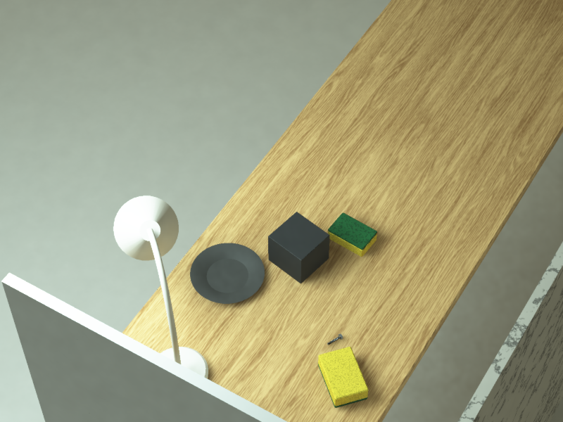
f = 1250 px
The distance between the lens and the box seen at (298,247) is 256 centimeters.
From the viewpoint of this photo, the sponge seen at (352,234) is 265 centimeters away.
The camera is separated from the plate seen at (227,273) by 262 centimeters.
